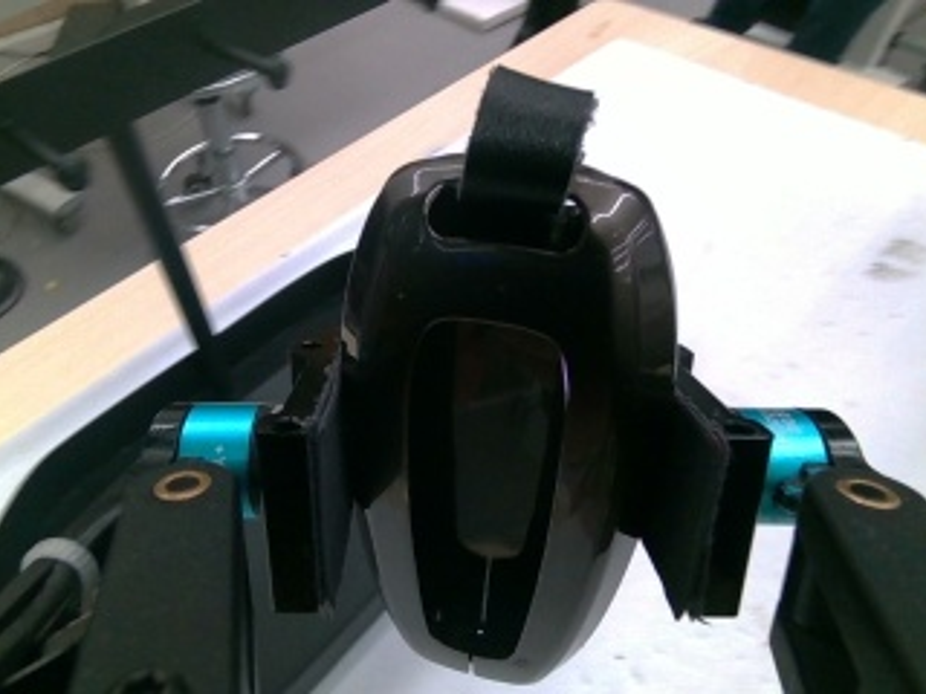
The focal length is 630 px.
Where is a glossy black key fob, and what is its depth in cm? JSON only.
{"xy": [502, 420], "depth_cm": 8.4}
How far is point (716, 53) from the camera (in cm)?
58.0
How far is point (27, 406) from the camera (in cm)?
35.5
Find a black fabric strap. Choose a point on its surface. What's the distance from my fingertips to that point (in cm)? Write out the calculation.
Where the fingertips would meet: at (476, 388), depth ≈ 11.4 cm
Black fabric strap: at (519, 128), depth ≈ 7.1 cm
Ahead = object depth − fingertip depth = 7.1 − 11.4 = -4.3 cm
Right of the fingertips ≈ 0.1 cm
Down from the fingertips ≈ -3.2 cm
Total distance = √(ahead² + right² + down²) = √((-4.3)² + 0.1² + (-3.2)²) = 5.4 cm
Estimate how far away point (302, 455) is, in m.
0.075
